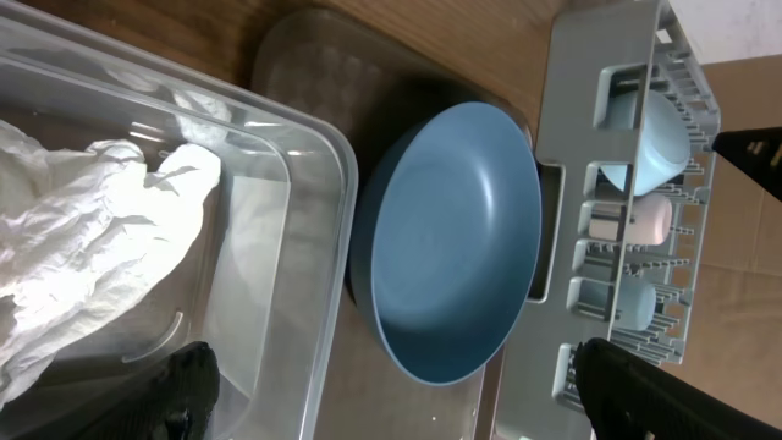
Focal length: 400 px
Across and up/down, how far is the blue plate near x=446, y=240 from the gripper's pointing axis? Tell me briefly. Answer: The gripper should go 45 mm right and 91 mm down.
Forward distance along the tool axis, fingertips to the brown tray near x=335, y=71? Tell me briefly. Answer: 188 mm in the pointing direction.
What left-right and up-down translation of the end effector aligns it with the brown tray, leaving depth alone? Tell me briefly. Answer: 35 mm left and 47 mm up should do it.
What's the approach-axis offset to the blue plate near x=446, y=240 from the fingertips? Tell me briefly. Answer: Around 226 mm forward.
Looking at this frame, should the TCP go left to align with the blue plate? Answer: nope
